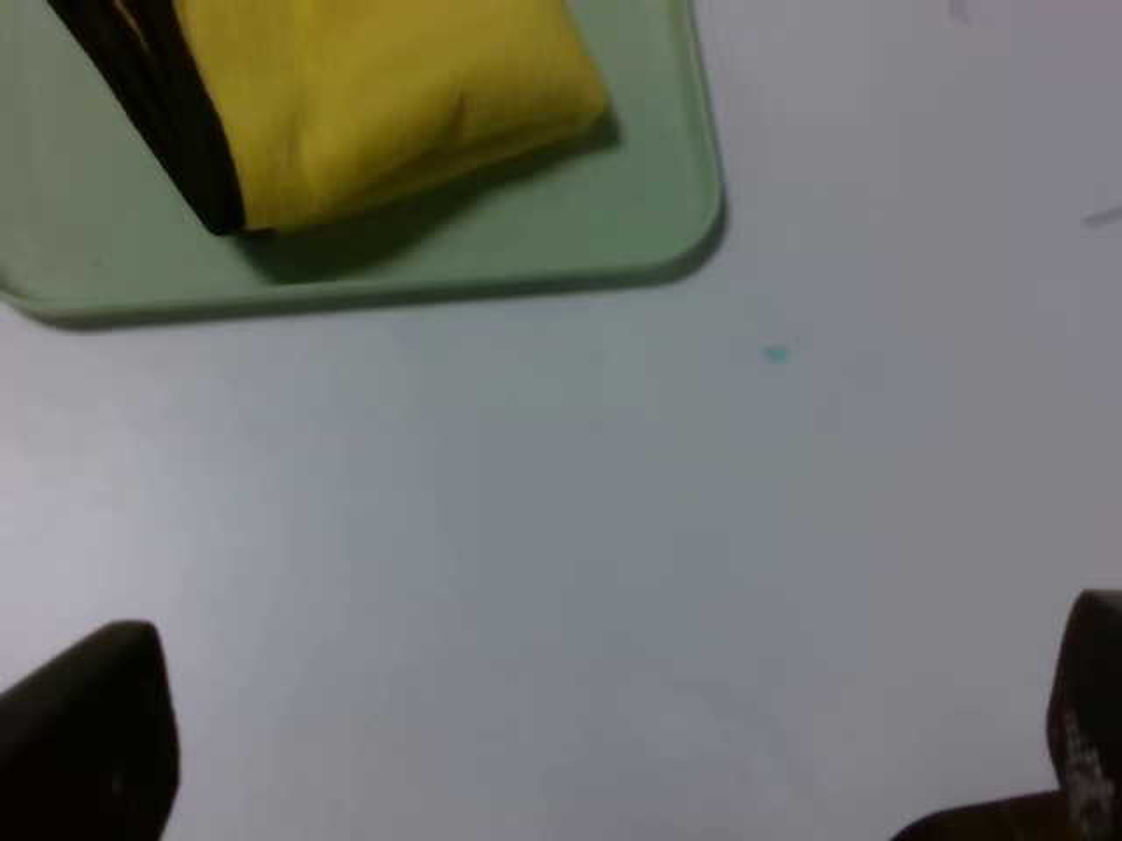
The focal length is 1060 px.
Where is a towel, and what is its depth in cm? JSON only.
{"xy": [290, 114], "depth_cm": 33.5}
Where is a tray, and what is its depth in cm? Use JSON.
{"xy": [102, 246], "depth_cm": 36.5}
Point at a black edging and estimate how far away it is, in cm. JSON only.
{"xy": [158, 83], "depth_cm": 33.6}
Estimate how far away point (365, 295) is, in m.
0.374
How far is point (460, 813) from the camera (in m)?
0.337
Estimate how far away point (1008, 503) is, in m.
0.389
